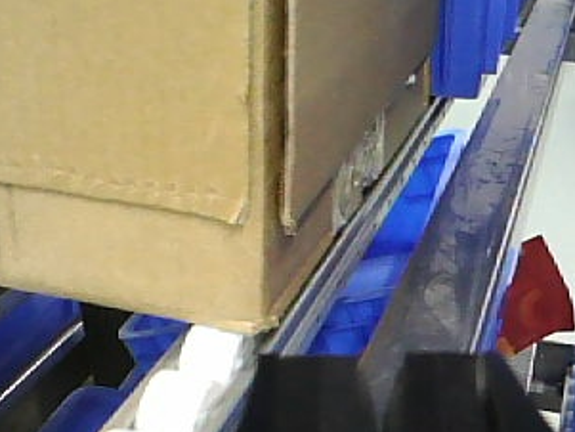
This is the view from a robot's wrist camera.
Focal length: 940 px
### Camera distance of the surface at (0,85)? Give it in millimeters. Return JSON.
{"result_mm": 355}

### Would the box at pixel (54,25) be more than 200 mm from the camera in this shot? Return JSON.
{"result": true}

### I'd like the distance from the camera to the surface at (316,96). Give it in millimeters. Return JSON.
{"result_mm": 369}

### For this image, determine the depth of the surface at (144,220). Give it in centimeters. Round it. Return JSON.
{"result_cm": 36}

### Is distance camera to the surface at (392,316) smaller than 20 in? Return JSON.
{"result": true}

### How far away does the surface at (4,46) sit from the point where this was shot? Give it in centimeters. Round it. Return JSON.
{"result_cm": 35}

